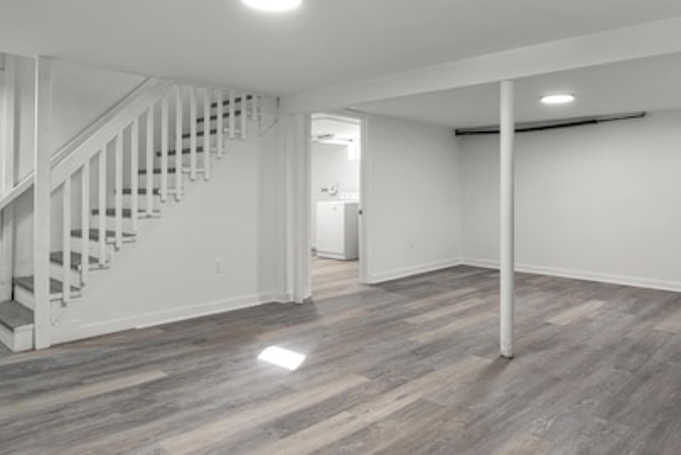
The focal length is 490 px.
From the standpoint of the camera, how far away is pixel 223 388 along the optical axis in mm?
3252

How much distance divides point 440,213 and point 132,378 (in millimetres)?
5497

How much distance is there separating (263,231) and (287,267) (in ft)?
1.60

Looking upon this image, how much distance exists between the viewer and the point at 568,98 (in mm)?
5182

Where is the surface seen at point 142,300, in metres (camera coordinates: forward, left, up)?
(4.66, 1.82, -0.66)

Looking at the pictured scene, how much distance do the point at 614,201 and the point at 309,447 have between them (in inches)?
226

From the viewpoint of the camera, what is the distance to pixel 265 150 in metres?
5.59

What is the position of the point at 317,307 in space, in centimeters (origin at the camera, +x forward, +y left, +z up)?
(544, 24, -85)

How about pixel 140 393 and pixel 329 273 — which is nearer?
pixel 140 393

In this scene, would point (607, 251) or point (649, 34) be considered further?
point (607, 251)

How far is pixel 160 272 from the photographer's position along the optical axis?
4771 millimetres

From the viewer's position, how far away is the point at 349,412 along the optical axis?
2919 mm

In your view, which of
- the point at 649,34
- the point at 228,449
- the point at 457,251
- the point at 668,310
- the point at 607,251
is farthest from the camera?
the point at 457,251

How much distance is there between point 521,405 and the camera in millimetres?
3017

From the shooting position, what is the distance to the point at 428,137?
758cm

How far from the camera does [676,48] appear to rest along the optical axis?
116 inches

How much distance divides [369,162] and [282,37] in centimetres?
340

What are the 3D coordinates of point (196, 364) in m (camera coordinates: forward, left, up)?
(3.68, 1.04, -0.98)

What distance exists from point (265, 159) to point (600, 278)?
4.76 metres

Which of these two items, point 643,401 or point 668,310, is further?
point 668,310

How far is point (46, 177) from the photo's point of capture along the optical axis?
4.05 m

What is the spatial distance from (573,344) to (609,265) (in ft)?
10.1

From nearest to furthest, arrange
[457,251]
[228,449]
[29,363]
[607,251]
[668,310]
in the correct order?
1. [228,449]
2. [29,363]
3. [668,310]
4. [607,251]
5. [457,251]
